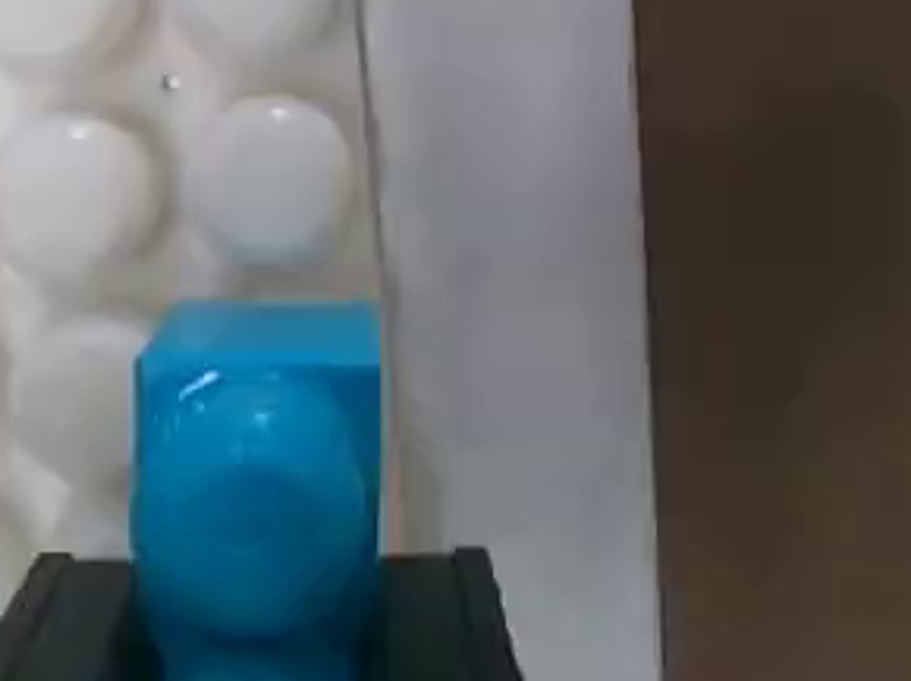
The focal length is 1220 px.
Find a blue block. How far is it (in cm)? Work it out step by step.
Location: (256, 393)
Edges: (152, 632), (356, 637)
Size in pixels = √((356 - 152)² + (637 - 632)²) = 204 px
True size ≈ 2.1 cm
Depth = focal length × true size / size in pixels = 1220 × 2.1 / 204 = 12.6 cm
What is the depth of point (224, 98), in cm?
18.9
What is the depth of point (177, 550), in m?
0.122
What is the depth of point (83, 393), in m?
0.190
